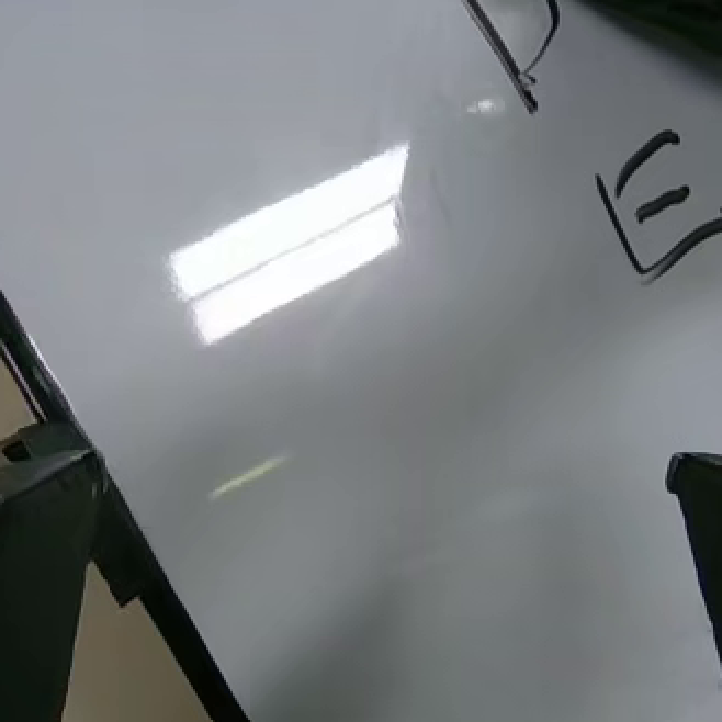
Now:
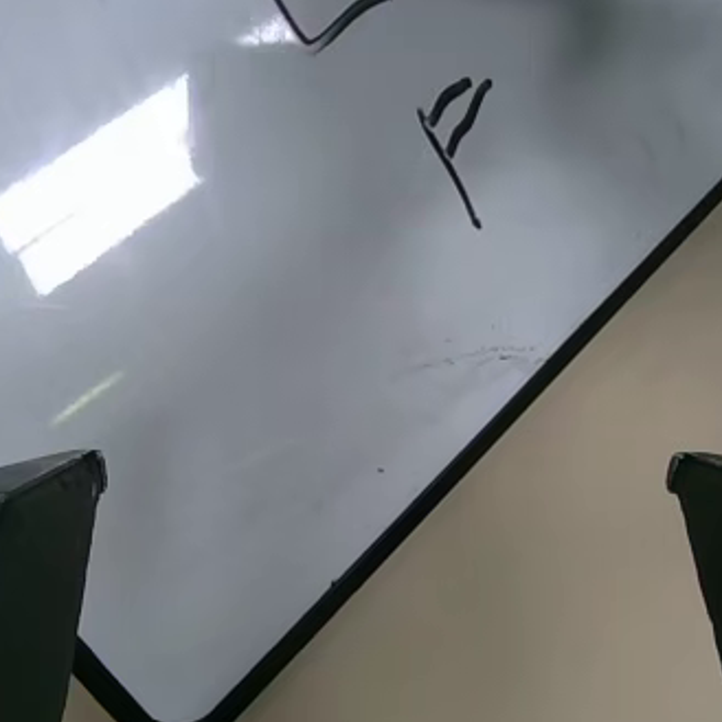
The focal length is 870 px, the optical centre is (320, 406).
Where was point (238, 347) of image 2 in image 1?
[542, 584]
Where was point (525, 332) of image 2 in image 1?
out of view
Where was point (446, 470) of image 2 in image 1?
out of view
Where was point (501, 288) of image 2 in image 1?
out of view
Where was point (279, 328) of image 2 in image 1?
[584, 566]
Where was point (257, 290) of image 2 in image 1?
[567, 524]
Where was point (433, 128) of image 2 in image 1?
out of view
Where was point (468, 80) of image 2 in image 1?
out of view
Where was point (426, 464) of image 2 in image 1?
out of view
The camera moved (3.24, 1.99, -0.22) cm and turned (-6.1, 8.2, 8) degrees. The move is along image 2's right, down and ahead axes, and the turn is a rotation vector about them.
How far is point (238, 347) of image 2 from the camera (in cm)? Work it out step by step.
In image 1: (542, 584)
Lens distortion: small
With the camera's turn undone = (542, 584) rotated by (6.1, -8.2, -8) degrees = (426, 463)
Parallax in x = 426 − 238 = 188 px
Pixels from centre = 426 − 320 = 106 px
Depth = (focal length × move right − pixels from centre × move ahead) ÷ parallax = (870 × 3.24 − 106 × (-0.22)) ÷ 188 = (2818.8 − (-23.32)) ÷ 188 = 2842.12 ÷ 188 = 15.1 cm
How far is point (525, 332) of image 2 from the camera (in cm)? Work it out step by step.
In image 1: out of view, so can't triangulate
Depth ≈ 17.6 cm
